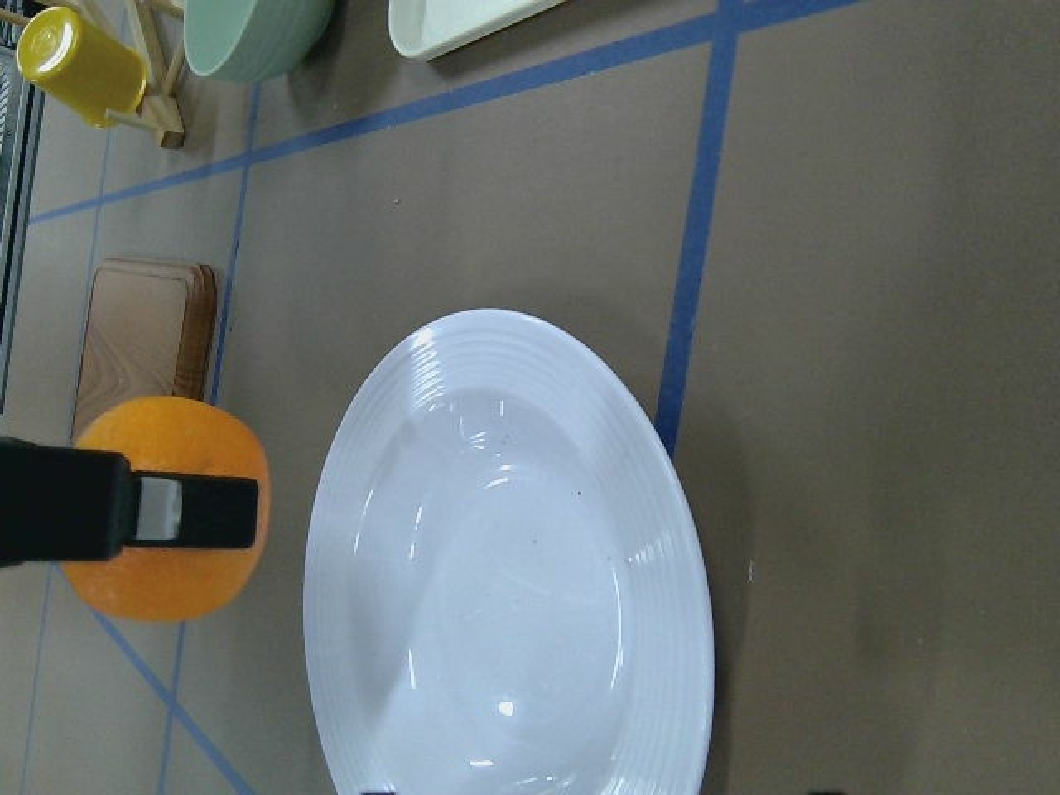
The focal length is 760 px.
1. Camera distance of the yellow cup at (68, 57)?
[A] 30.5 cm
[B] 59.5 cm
B
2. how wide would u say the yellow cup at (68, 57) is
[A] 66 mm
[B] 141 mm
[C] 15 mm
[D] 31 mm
A
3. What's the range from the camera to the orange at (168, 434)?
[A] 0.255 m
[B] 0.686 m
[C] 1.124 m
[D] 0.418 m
A
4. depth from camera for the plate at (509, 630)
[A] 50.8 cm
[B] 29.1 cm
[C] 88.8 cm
B
